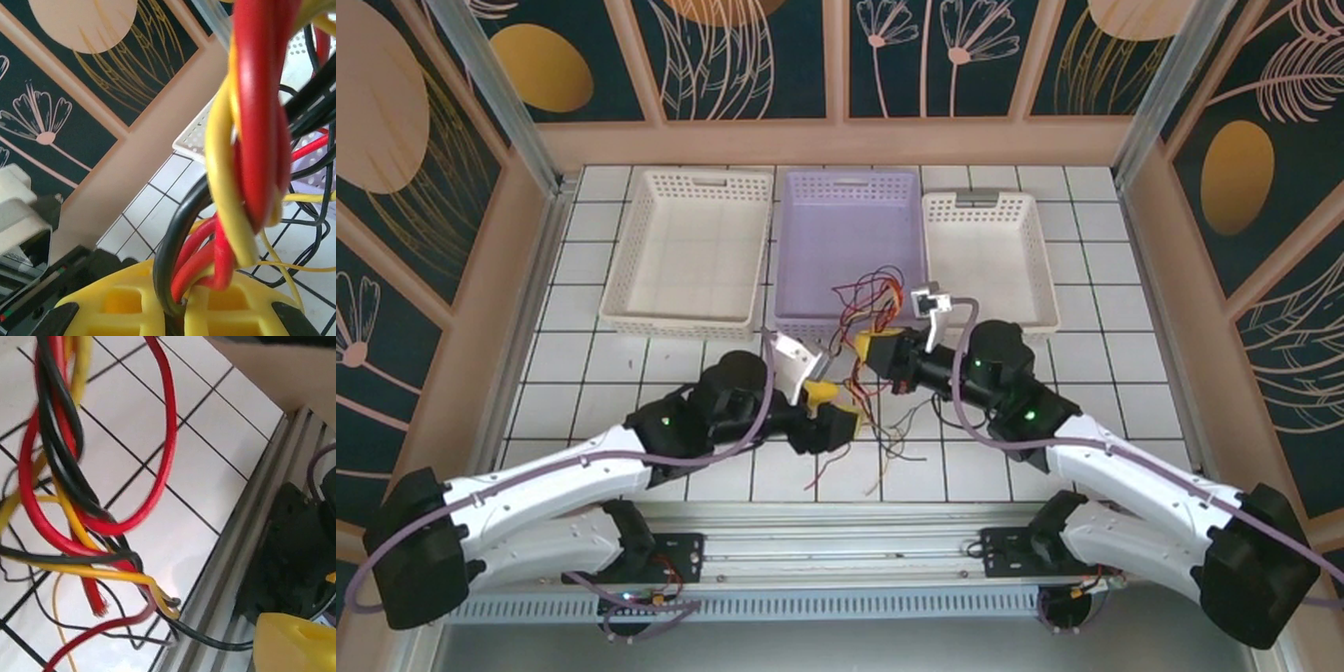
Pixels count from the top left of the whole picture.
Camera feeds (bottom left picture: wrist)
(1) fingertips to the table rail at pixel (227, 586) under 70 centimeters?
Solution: Yes.
